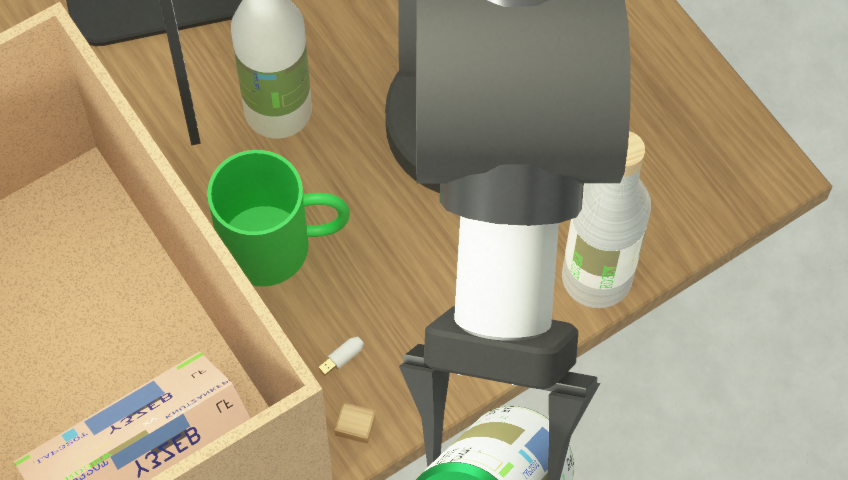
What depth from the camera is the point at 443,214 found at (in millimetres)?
1674

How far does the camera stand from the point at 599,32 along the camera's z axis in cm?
108.3

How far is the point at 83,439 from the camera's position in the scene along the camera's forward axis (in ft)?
5.019

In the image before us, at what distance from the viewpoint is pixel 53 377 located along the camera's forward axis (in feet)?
5.267

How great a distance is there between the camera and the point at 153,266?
1.648 m

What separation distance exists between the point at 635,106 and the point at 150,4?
442 mm

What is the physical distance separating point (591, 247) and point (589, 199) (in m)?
0.052

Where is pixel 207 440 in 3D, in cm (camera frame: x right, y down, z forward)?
(-16.8, 15.5, 151.2)

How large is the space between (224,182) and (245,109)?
0.361ft

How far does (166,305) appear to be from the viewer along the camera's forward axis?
1633 mm

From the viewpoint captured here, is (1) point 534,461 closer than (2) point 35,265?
Yes

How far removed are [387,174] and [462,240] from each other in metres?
0.551

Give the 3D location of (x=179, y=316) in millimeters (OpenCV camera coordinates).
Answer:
(-204, 64, 1629)

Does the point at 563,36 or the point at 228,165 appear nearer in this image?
the point at 563,36

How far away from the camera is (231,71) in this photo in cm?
173.2

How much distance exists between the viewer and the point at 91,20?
5.714 ft
